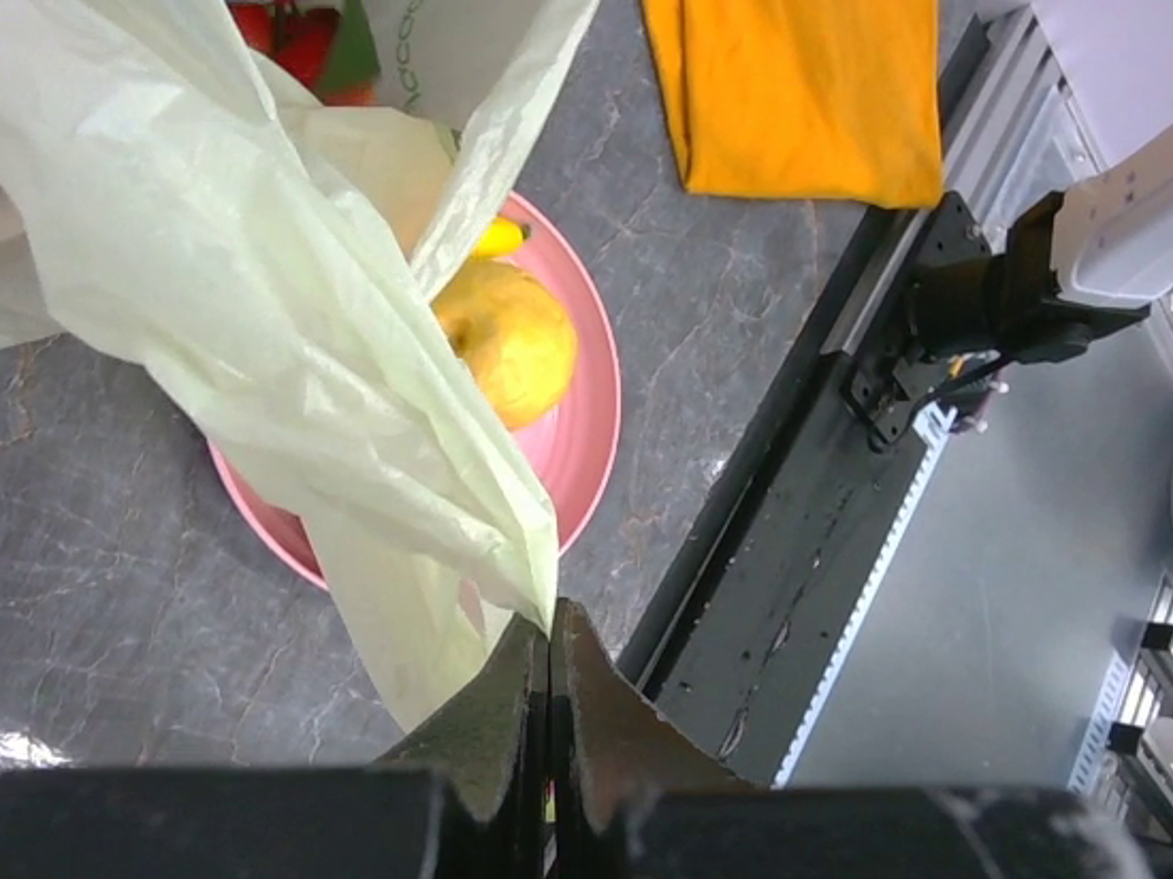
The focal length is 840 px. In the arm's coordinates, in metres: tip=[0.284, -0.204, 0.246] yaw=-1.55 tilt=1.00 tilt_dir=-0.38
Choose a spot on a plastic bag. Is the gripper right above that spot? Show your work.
Plastic bag: at (303, 346)
Spot straight below the gripper: (264, 564)
Error right in the picture ≈ -0.040 m (as if seen from straight overhead; perspective puts the point's pixel right of the landing spot)
Error up in the picture ≈ 0.047 m
Picture right, in the arm's axes = (cos(yaw), sin(yaw)) = (cos(-1.55), sin(-1.55)) = (0.021, -1.000)
Picture up, in the arm's axes = (-sin(yaw), cos(yaw)) = (1.000, 0.021)
Move = error right × picture right + error up × picture up = -0.040 × (0.021, -1.000) + 0.047 × (1.000, 0.021) = (0.046, 0.041) m
Target = tip + move = (0.284, -0.204) + (0.046, 0.041) = (0.330, -0.163) m
Length of the move = √(0.046² + 0.041²) = 0.062 m
Lined up (within 0.02 m)? 0.062 ≥ 0.02, so no
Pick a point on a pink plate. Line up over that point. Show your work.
Pink plate: at (570, 446)
Spot straight below the gripper: (264, 564)
Error right in the picture ≈ 0.147 m
Error up in the picture ≈ 0.055 m
Picture right, in the arm's axes = (cos(yaw), sin(yaw)) = (cos(-1.55), sin(-1.55)) = (0.021, -1.000)
Picture up, in the arm's axes = (-sin(yaw), cos(yaw)) = (1.000, 0.021)
Move = error right × picture right + error up × picture up = 0.147 × (0.021, -1.000) + 0.055 × (1.000, 0.021) = (0.058, -0.146) m
Target = tip + move = (0.284, -0.204) + (0.058, -0.146) = (0.342, -0.350) m
Length of the move = √(0.058² + (-0.146)²) = 0.157 m
Lined up before moving (within 0.02 m)? 0.157 ≥ 0.02, so no
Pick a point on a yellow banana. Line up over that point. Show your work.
Yellow banana: at (517, 233)
Spot straight below the gripper: (264, 564)
Error right in the picture ≈ 0.108 m
Error up in the picture ≈ 0.151 m
Picture right, in the arm's axes = (cos(yaw), sin(yaw)) = (cos(-1.55), sin(-1.55)) = (0.021, -1.000)
Picture up, in the arm's axes = (-sin(yaw), cos(yaw)) = (1.000, 0.021)
Move = error right × picture right + error up × picture up = 0.108 × (0.021, -1.000) + 0.151 × (1.000, 0.021) = (0.153, -0.105) m
Target = tip + move = (0.284, -0.204) + (0.153, -0.105) = (0.437, -0.309) m
Length of the move = √(0.153² + (-0.105)²) = 0.186 m
Lined up before moving (within 0.02 m)? 0.186 ≥ 0.02, so no
